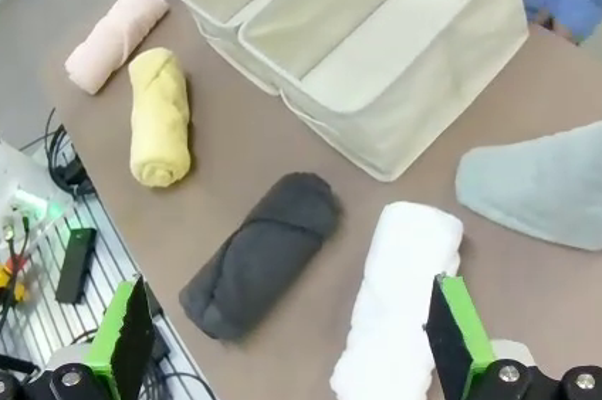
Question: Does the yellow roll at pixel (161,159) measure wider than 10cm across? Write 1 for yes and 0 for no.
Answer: 0

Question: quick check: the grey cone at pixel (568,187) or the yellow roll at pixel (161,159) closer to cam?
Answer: grey cone

